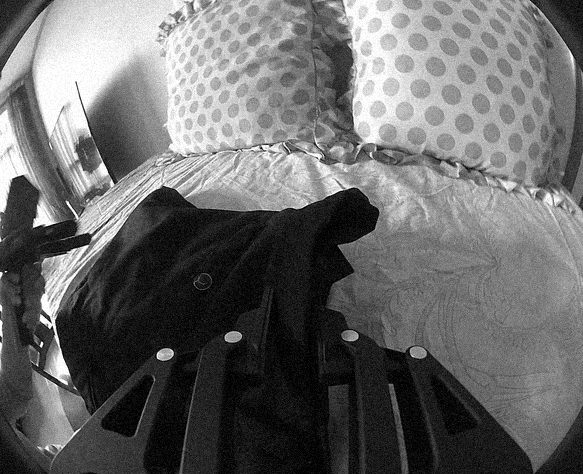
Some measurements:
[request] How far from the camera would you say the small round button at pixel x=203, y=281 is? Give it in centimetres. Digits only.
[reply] 14.4
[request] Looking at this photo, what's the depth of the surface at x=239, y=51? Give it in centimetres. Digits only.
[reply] 30.8
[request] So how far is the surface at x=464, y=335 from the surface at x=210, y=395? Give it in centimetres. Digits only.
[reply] 15.9
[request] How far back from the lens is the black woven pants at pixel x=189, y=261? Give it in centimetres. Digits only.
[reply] 16.3
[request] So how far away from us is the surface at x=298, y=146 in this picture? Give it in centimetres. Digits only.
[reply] 33.5
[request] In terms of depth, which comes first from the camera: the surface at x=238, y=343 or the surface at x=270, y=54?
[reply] surface at x=238, y=343
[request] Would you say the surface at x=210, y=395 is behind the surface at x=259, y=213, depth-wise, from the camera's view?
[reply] no
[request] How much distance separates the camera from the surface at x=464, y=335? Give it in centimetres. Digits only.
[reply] 11.2
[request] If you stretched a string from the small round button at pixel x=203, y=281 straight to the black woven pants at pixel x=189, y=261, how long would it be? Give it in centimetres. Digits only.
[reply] 2.8
